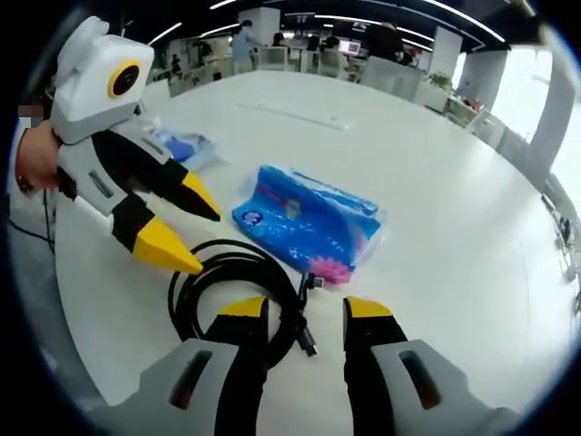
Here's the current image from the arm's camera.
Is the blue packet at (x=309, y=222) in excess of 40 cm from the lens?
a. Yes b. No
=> b.
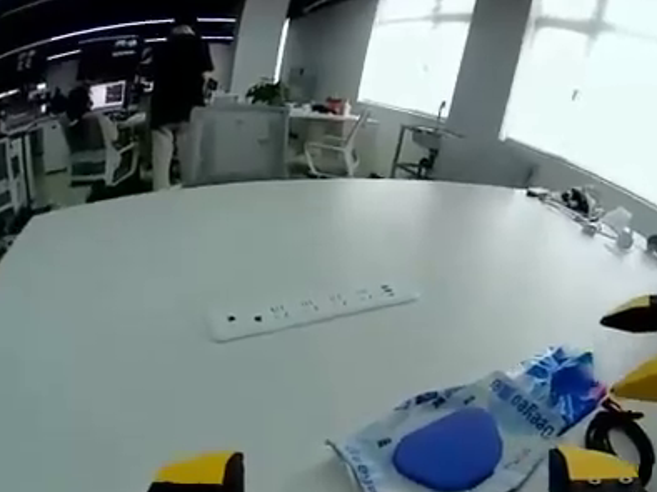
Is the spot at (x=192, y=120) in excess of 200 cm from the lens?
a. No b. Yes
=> a.
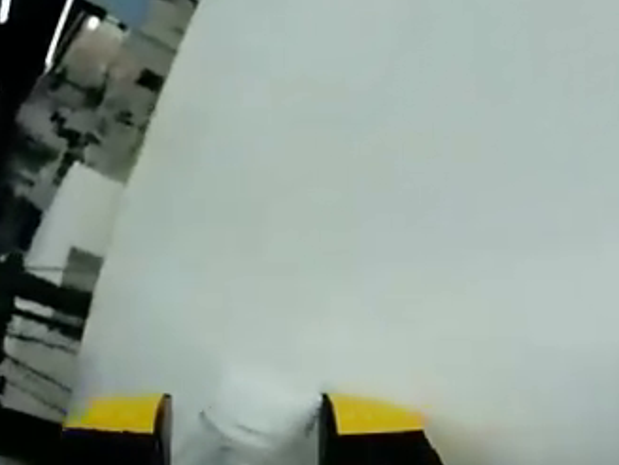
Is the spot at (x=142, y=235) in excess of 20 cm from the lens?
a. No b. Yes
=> b.
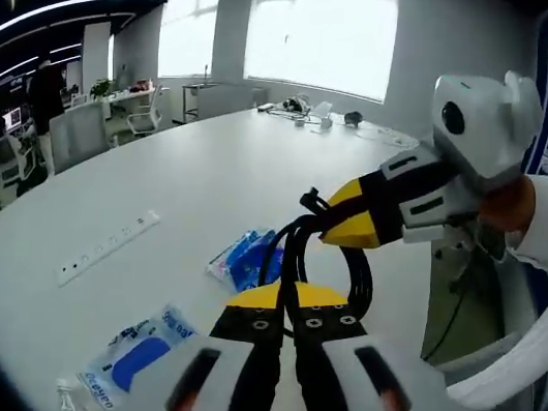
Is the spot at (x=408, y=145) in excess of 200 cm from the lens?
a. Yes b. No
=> b.
